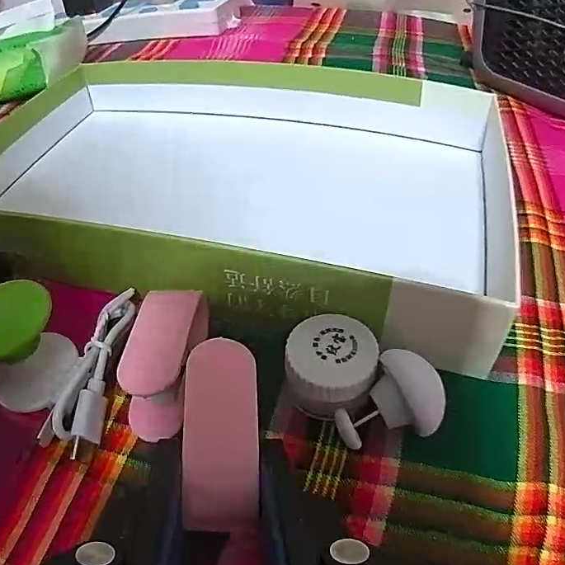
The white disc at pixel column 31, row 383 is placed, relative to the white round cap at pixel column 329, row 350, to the left in this shot.
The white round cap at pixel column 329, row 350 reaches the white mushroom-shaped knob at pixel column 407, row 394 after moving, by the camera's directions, 1.8 centimeters right, 1.1 centimeters down and 1.6 centimeters back.
